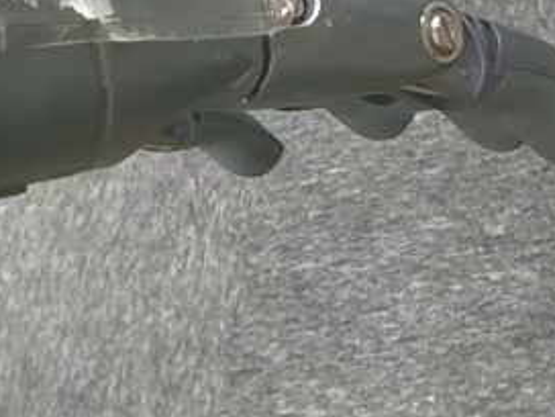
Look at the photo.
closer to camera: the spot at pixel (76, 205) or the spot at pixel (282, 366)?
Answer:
spot at pixel (282, 366)
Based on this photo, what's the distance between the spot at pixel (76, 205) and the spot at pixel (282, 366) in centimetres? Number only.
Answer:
49.4
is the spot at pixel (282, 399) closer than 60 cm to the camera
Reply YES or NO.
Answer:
NO
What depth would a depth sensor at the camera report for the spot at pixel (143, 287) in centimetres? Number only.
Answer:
114.0
